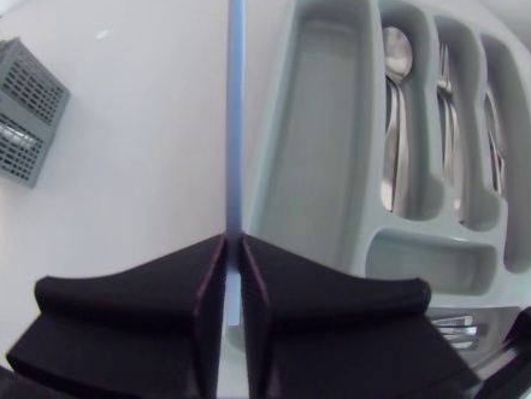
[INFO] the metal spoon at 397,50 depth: 0.228 meters
